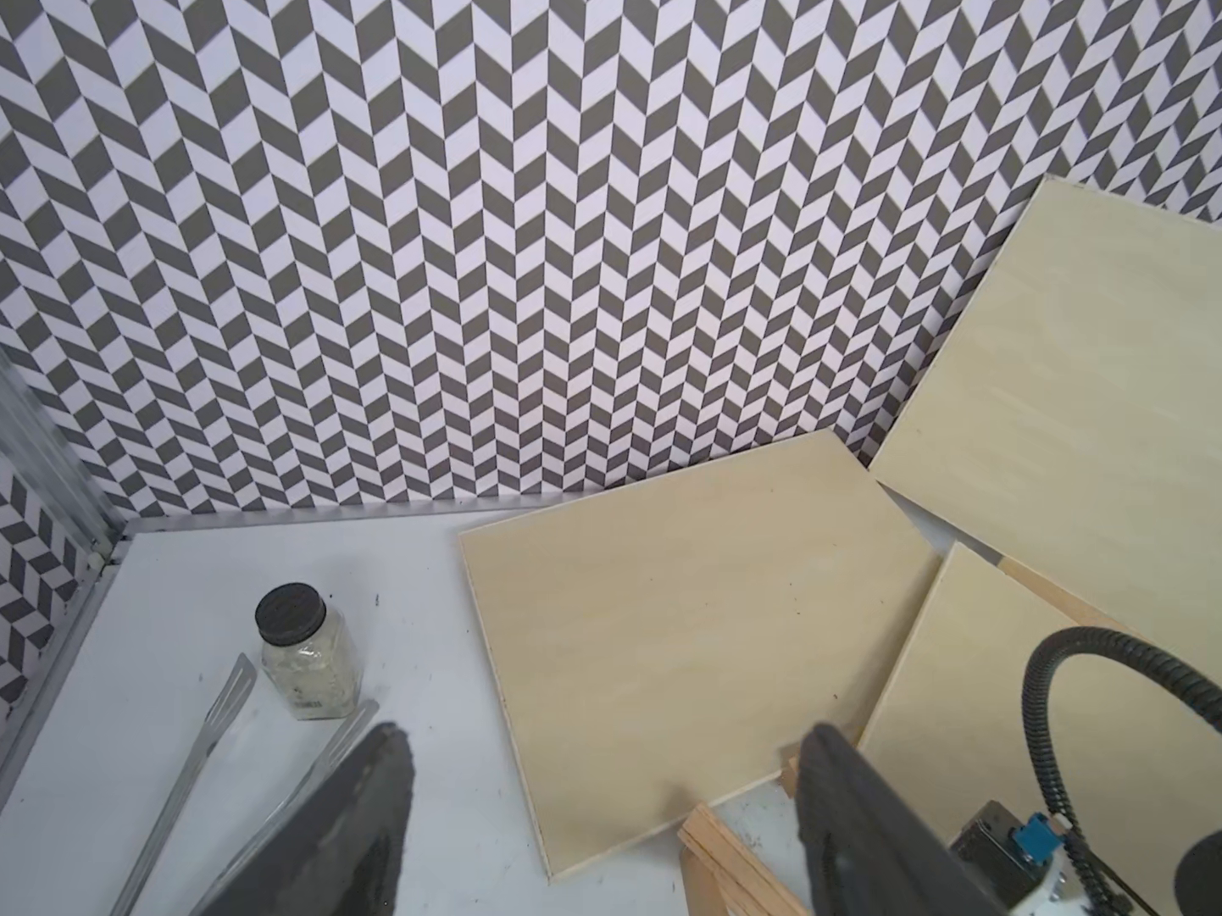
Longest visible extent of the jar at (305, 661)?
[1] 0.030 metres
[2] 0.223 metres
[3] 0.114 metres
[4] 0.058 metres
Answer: [3]
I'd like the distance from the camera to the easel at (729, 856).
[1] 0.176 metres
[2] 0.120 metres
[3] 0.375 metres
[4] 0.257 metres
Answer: [3]
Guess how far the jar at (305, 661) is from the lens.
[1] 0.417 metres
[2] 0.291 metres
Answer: [1]
